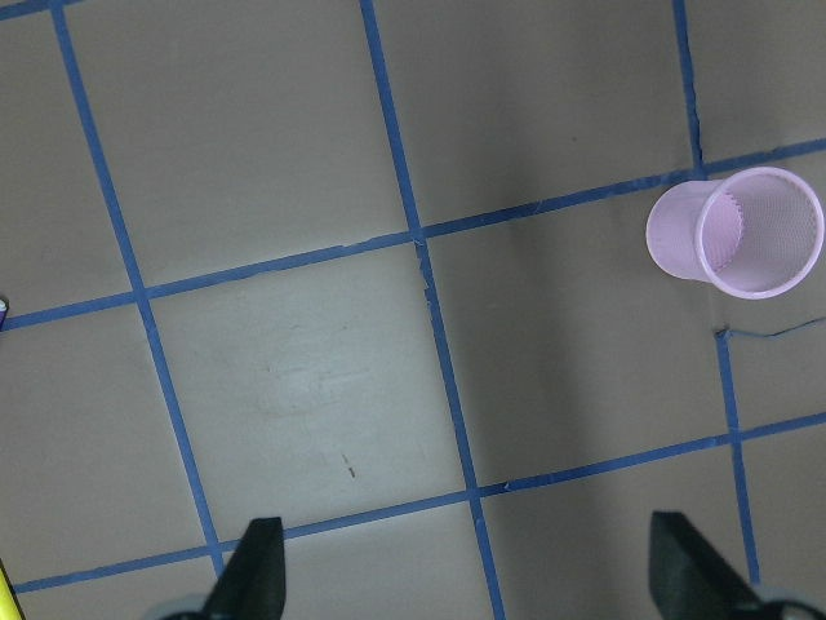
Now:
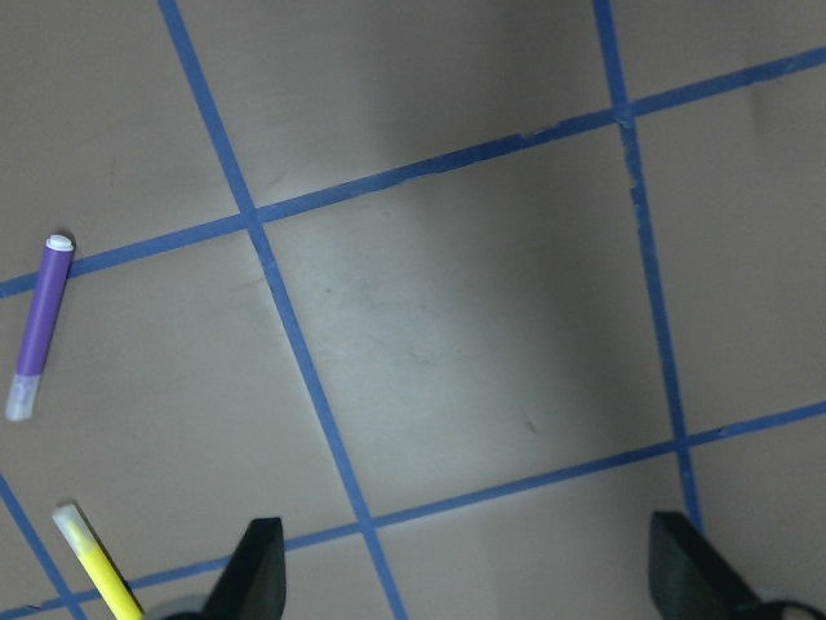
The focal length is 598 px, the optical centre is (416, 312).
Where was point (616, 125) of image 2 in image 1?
[412, 243]
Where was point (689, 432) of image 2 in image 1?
[480, 484]
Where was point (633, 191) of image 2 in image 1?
[426, 291]
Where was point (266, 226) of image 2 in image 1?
[151, 301]
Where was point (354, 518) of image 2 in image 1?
[204, 542]
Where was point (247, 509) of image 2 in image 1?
[117, 528]
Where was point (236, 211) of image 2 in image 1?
[130, 288]
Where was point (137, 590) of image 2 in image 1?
[21, 595]
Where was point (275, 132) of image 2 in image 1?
[163, 233]
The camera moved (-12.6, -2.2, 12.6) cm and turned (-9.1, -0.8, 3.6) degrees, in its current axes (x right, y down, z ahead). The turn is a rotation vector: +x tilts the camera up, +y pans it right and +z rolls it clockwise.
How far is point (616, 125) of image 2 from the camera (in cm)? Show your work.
Match in image 1: (412, 243)
Lens distortion: small
Corrected for the turn = (412, 243) rotated by (9.1, 0.8, -3.6) degrees = (413, 144)
Parallax in x = 413 - 616 = -203 px
Pixels from centre = 413 - 416 = -3 px
Depth = (focal length * move right - pixels from centre * move ahead) / parallax = (598 * (-12.6) - (-3) * 12.6) / (-203) = (-7534.8 - (-37.8)) / (-203) = -7497 / (-203) = 36.9 cm
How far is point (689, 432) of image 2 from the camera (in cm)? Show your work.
Match in image 1: (480, 484)
Lens distortion: small
Corrected for the turn = (480, 484) rotated by (9.1, 0.8, -3.6) degrees = (494, 381)
Parallax in x = 494 - 689 = -195 px
Pixels from centre = 494 - 416 = 78 px
Depth = (focal length * move right - pixels from centre * move ahead) / parallax = (598 * (-12.6) - 78 * 12.6) / (-195) = (-7534.8 - 982.8) / (-195) = -8517.6 / (-195) = 43.7 cm
